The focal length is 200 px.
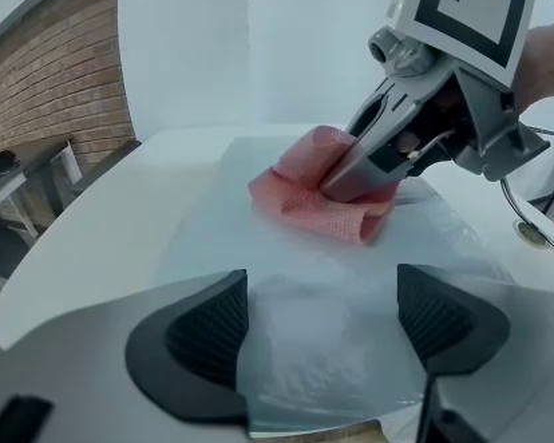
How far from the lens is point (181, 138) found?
1.608 ft

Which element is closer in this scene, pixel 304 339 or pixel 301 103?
pixel 304 339

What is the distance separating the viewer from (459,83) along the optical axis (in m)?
0.052

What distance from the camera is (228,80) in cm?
47.0

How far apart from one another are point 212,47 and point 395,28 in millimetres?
566

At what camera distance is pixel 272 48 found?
411 mm

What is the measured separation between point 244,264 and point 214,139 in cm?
41.9

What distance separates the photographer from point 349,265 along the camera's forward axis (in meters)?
0.124

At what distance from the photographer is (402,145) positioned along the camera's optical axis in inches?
3.79

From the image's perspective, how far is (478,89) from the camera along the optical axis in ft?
0.163

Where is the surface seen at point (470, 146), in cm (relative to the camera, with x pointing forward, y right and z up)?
(8.4, 12.2, 4.2)

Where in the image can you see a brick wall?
(54, 64)

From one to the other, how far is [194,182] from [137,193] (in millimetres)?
96

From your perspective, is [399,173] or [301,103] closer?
[399,173]

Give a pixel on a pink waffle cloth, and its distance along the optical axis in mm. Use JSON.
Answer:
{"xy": [317, 196], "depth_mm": 151}

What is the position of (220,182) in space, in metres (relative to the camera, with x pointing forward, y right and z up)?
(0.207, -0.059, 0.038)

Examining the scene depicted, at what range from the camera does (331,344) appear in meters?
0.092

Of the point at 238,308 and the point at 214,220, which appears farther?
the point at 214,220

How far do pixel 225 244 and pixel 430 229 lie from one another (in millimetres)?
158

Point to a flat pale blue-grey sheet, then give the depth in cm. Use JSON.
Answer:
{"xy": [228, 225], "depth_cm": 16.1}
